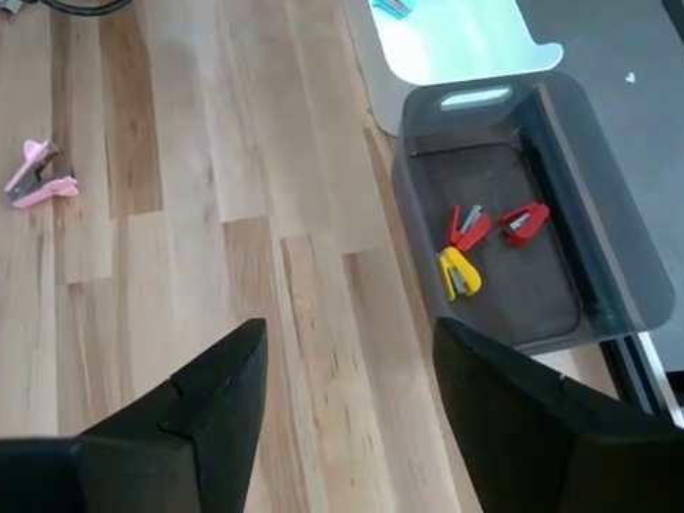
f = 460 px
distance from camera to point x=433, y=230? 38.5 cm
Calculate the distance from point x=42, y=94 to point x=433, y=230. 36.1 cm
For the log: distance between point x=289, y=280 and point x=247, y=190? 8.5 cm
Along the viewing direction, how far away is point x=42, y=94? 38.7 cm
